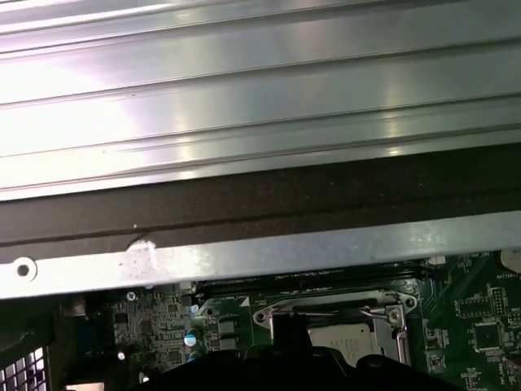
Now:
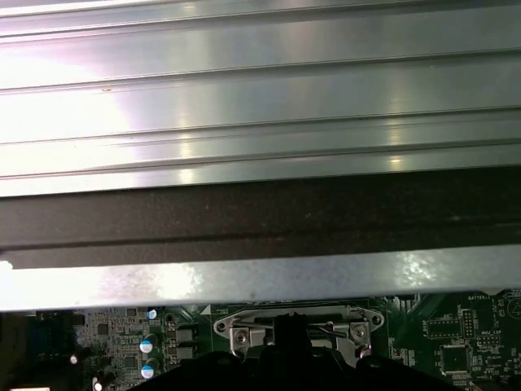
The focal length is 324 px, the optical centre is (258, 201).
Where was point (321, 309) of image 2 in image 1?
[356, 295]
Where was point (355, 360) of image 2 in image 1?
[392, 342]
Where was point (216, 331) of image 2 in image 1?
[256, 321]
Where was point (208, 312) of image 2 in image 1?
[247, 304]
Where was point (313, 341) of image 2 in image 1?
[351, 326]
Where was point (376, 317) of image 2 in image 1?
[409, 299]
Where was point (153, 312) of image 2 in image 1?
[195, 306]
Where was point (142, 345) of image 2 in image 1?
[186, 339]
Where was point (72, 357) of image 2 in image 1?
[120, 353]
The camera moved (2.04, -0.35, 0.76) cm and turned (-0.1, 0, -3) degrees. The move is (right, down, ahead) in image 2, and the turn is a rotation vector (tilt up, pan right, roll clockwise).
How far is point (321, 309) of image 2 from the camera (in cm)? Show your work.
In image 1: (356, 295)
Lens distortion: small
Corrected for the turn = (356, 295) rotated by (0.1, 0, 3) degrees = (351, 299)
Disparity in x = 351 - 321 = 30 px
Pixels from centre = 351 - 258 = 93 px
Depth = (focal length * move right - pixels from centre * move ahead) / disparity = (324 * 2.04 - 93 * 0.76) / 30 = (660.96 - 70.68) / 30 = 590.28 / 30 = 19.7 cm
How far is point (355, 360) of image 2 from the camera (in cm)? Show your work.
In image 1: (392, 342)
Lens distortion: small
Corrected for the turn = (392, 342) rotated by (0.1, 0, 3) degrees = (384, 348)
Disparity in x = 384 - 355 = 29 px
Pixels from centre = 384 - 258 = 126 px
Depth = (focal length * move right - pixels from centre * move ahead) / disparity = (324 * 2.04 - 126 * 0.76) / 29 = (660.96 - 95.76) / 29 = 565.2 / 29 = 19.5 cm
